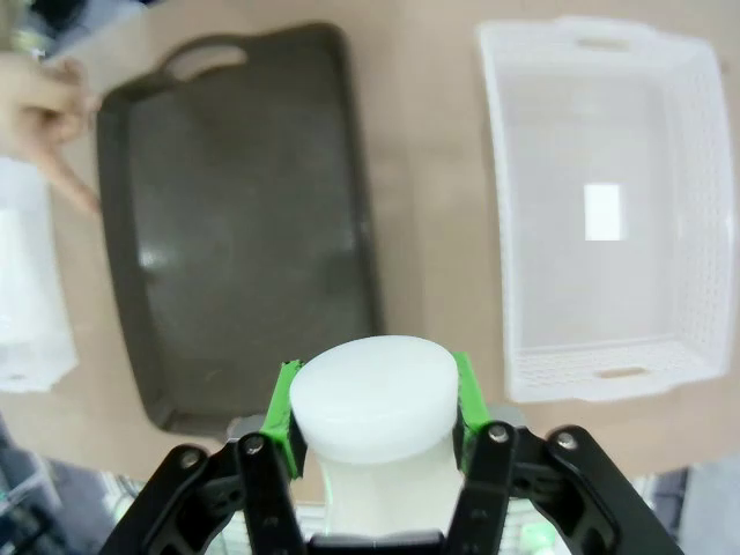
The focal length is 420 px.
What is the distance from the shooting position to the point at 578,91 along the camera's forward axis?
0.320 m

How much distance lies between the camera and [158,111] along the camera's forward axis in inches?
14.49

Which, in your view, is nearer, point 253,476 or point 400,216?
point 253,476

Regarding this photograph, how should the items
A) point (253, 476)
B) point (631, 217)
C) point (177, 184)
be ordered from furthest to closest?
point (177, 184) > point (631, 217) > point (253, 476)

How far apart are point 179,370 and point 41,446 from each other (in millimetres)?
397

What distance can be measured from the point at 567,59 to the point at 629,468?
1.433 ft

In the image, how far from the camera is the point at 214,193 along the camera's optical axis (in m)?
0.379

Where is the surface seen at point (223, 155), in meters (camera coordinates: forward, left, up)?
(0.370, 0.141, 0.127)

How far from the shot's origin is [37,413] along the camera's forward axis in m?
0.497

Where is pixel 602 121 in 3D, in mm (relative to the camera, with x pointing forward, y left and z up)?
(322, -212, 152)

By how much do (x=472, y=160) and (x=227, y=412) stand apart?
36.1 cm

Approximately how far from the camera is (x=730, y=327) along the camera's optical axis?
33.9 centimetres

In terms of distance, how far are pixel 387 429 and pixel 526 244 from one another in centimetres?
29.1

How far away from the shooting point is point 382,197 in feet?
1.202

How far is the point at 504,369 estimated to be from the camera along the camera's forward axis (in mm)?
384

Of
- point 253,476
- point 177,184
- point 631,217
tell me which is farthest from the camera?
point 177,184

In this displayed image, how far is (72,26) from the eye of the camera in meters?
1.193

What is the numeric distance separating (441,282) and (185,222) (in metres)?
0.257

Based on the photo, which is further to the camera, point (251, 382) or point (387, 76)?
point (251, 382)

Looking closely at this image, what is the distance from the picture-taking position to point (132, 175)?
386mm

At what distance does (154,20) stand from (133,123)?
0.403ft

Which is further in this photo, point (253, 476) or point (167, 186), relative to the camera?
point (167, 186)

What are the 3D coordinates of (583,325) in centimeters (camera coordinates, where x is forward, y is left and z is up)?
(36.3, -20.2, -3.5)
